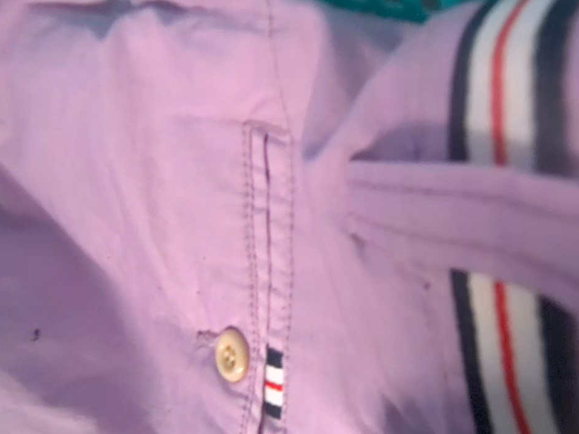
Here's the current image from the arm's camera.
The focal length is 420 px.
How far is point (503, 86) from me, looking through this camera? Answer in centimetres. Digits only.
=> 7.1
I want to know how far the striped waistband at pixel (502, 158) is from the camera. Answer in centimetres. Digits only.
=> 7.2
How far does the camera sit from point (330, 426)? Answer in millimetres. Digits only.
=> 121
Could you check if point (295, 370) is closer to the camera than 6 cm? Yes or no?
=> no
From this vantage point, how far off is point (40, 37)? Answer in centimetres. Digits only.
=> 15.8
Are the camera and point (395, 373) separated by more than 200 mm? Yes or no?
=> no
